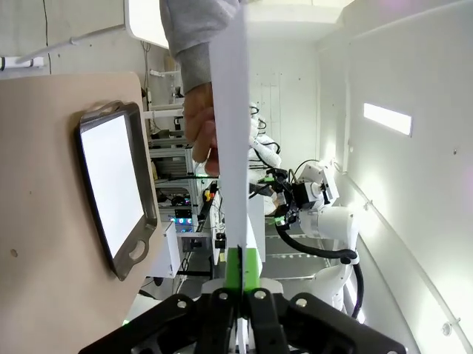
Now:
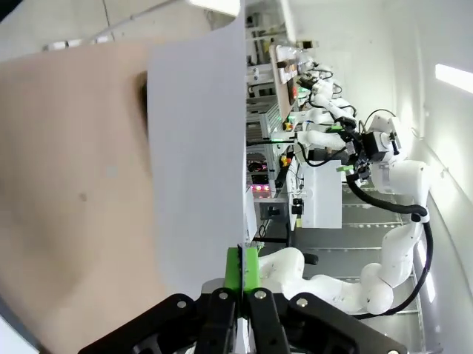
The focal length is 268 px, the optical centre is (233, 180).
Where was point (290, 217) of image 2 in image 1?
[214, 251]
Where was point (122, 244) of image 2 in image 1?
[55, 298]
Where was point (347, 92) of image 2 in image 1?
[271, 128]
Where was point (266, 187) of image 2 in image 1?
[189, 221]
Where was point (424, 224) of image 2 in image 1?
[354, 265]
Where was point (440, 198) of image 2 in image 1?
[363, 229]
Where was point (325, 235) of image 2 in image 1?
hidden
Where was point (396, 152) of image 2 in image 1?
[326, 202]
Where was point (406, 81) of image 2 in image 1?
[332, 118]
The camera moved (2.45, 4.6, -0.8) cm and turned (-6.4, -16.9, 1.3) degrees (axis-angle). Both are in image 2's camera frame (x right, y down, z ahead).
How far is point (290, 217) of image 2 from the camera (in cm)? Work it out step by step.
In image 1: (214, 251)
Lens distortion: small
With the camera's turn undone = (214, 251) rotated by (6.4, 16.9, -1.3) degrees = (295, 220)
Parallax in x = 295 − 290 = 5 px, too small to triangulate
Estimated depth ≈ 251.1 cm
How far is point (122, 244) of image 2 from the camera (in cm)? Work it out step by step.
In image 1: (55, 298)
Lens distortion: too large to triangulate
Estimated depth ≈ 46.3 cm
